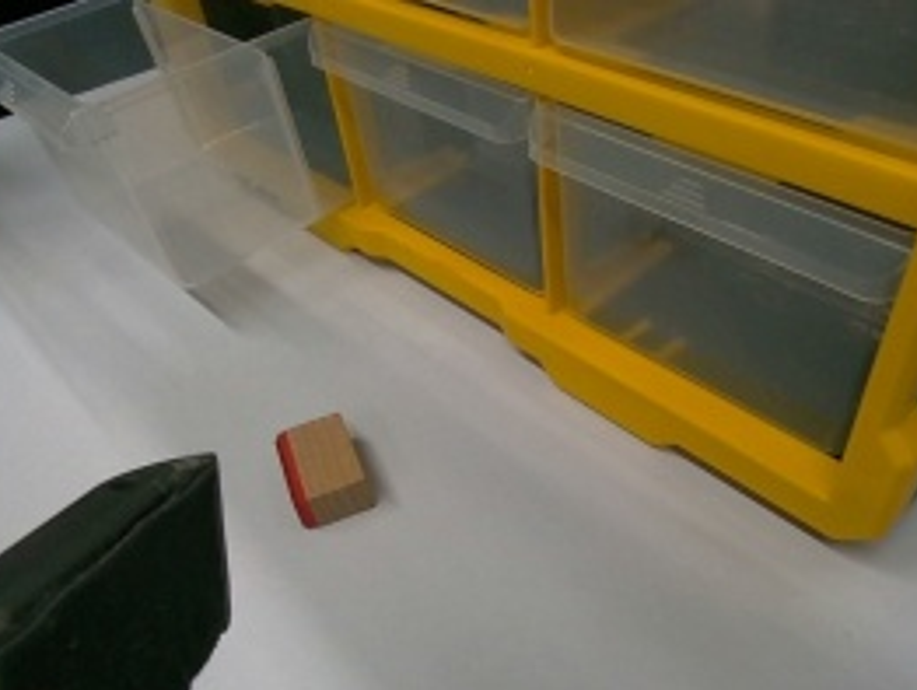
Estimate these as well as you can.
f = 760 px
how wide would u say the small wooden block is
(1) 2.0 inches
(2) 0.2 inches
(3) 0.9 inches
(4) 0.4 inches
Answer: (3)
